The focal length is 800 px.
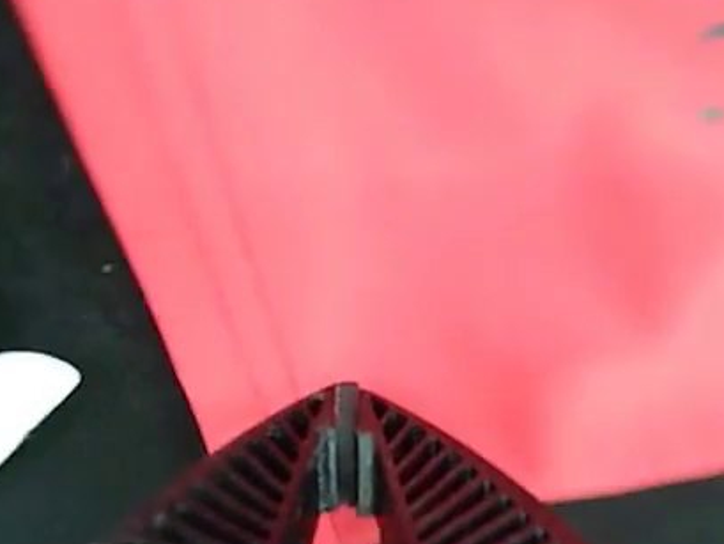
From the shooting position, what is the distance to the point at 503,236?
0.501 ft

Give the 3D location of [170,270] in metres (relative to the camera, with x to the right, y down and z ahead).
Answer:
(-0.034, 0.000, 0.149)

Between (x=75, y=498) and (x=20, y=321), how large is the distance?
4.0cm

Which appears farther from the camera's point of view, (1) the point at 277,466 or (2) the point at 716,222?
(2) the point at 716,222

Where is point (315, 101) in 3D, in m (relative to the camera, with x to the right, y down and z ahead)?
(-0.008, -0.029, 0.139)

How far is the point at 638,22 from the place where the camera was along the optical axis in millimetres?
141

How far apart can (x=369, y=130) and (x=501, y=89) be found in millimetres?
25

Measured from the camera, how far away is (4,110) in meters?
0.137

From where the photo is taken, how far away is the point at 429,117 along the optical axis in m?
0.143

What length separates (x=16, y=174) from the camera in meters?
0.142

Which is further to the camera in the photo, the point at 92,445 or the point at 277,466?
the point at 92,445

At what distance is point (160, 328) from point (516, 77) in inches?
3.15

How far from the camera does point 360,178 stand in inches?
5.73

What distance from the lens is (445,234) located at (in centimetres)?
15.2

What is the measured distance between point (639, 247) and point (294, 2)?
0.079 metres

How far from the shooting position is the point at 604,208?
15.3cm

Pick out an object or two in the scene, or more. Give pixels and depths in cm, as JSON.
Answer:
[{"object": "red shirt", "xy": [494, 181], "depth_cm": 14.9}]
